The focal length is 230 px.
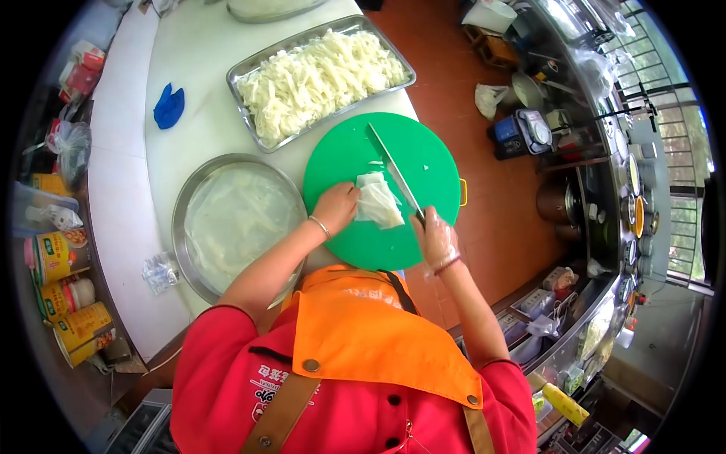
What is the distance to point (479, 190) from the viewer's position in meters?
1.441

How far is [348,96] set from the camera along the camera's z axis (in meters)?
0.556

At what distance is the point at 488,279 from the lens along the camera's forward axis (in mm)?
1484

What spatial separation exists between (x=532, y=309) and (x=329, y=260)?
158.3cm

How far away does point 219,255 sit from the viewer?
1.829 feet

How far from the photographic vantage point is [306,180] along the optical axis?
21.68 inches

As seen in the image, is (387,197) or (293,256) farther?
(387,197)

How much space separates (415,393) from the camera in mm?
184

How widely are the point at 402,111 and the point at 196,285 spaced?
2.600 feet

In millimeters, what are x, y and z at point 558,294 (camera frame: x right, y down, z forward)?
(1479, 495, 1272)

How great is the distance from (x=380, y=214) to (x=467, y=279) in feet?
0.865

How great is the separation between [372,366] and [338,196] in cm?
36.4

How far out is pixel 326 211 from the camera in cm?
47.7

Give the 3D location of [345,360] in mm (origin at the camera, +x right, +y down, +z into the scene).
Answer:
(-19, 120, 189)

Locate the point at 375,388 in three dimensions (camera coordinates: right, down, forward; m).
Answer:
(0.009, 0.150, 0.182)

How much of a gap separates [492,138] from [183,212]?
70.51 inches

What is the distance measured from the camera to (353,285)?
0.430 metres

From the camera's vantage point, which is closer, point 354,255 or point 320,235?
point 320,235

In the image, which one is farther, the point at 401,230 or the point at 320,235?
the point at 401,230

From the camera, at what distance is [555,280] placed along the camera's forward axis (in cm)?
132.0

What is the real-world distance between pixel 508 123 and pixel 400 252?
1338 millimetres
